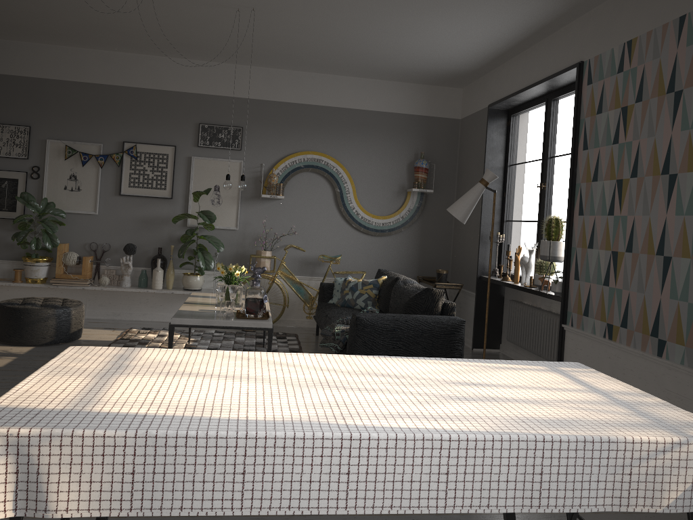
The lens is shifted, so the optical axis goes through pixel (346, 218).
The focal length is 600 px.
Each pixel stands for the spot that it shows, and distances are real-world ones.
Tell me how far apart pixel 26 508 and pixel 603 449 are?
4.31 ft

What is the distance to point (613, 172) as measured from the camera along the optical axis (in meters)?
4.13

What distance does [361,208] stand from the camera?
7130 millimetres

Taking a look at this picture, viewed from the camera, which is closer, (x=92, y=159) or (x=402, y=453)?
(x=402, y=453)

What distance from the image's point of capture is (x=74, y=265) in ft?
21.8

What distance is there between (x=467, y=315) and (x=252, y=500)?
18.3 feet

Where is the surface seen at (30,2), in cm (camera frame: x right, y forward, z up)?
(-277, 525, 190)

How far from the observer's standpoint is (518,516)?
2688 mm

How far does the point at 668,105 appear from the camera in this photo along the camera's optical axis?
3.62 metres

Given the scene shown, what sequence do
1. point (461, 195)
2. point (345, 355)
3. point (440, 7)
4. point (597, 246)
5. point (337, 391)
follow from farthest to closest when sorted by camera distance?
point (461, 195), point (440, 7), point (597, 246), point (345, 355), point (337, 391)

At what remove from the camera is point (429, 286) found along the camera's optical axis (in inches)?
287

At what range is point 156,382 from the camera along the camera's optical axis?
5.47 ft

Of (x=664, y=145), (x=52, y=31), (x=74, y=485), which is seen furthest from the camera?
(x=52, y=31)

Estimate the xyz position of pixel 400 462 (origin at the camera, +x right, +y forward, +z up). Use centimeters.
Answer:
(12, 138, -56)

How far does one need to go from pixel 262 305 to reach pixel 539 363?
101 inches

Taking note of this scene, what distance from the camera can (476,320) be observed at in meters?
6.36

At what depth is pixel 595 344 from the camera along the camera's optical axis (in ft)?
13.8

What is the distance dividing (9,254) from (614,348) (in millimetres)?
6076

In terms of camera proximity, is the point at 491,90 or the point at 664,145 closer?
the point at 664,145

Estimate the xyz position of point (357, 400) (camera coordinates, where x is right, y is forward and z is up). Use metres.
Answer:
(0.03, 1.62, -0.49)

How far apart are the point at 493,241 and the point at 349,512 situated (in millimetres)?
5142

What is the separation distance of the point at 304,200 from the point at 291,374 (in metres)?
5.27
